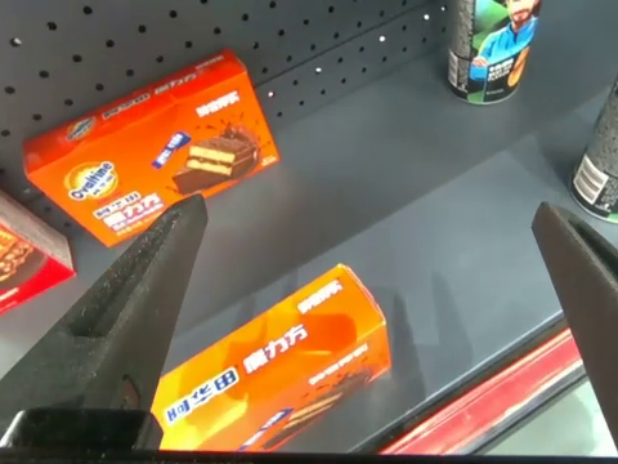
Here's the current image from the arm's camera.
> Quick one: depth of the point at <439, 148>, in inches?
15.2 inches.
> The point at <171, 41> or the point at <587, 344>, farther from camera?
The point at <171, 41>.
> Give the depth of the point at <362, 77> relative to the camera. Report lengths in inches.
17.2 inches.
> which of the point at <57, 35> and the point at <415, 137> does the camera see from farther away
The point at <415, 137>.
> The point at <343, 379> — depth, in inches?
9.5 inches.
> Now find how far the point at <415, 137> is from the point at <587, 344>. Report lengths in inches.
12.9 inches.
